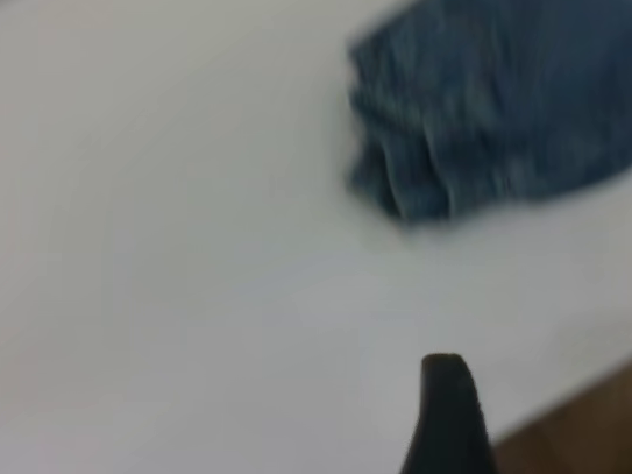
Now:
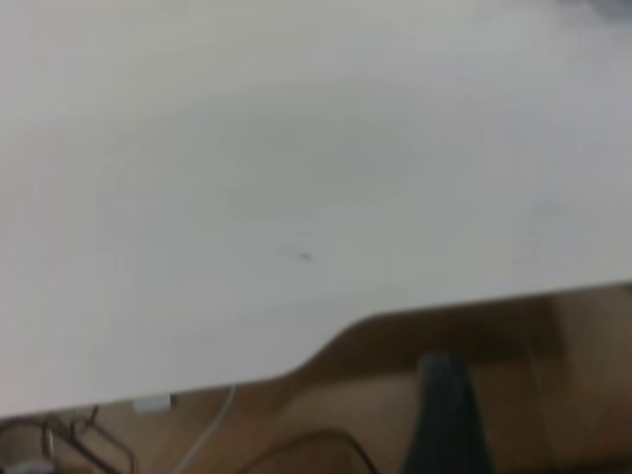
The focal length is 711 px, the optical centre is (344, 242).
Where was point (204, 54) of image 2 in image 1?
[137, 425]
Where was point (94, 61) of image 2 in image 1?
[56, 466]
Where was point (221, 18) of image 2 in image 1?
[140, 390]
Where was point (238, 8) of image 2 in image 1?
[150, 377]
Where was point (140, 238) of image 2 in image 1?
out of view
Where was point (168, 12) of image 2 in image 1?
[99, 403]
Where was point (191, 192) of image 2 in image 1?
out of view
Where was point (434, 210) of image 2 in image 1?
out of view
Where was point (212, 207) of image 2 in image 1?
out of view
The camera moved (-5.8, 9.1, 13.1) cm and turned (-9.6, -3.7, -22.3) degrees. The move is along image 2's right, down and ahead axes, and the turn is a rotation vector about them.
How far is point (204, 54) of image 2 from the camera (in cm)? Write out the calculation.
In image 1: (137, 425)
Lens distortion: small
Without the rotation = (137, 425) rotated by (9.6, 3.7, 22.3) degrees = (159, 224)
Parallax in y = 224 - 54 = 170 px
Pixels from centre = 224 - 242 = -18 px
Depth = (focal length * move down - pixels from centre * move ahead) / parallax = (711 * 9.1 - (-18) * 13.1) / 170 = (6470.1 - (-235.8)) / 170 = 6705.9 / 170 = 39.4 cm
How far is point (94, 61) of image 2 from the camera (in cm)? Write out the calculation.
In image 1: (56, 466)
Lens distortion: small
Without the rotation = (56, 466) rotated by (9.6, 3.7, 22.3) degrees = (76, 230)
Parallax in y = 230 - 61 = 169 px
Pixels from centre = 230 - 242 = -12 px
Depth = (focal length * move down - pixels from centre * move ahead) / parallax = (711 * 9.1 - (-12) * 13.1) / 169 = (6470.1 - (-157.2)) / 169 = 6627.3 / 169 = 39.2 cm
